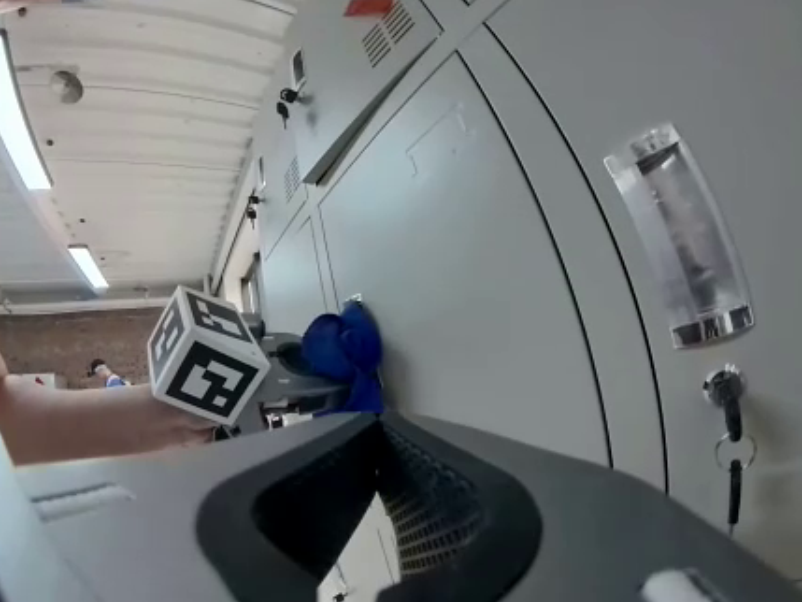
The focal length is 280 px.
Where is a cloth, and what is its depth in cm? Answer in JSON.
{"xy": [343, 343], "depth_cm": 26.3}
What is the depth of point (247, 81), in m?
1.569
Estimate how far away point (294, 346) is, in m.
0.293
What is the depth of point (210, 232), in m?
3.250
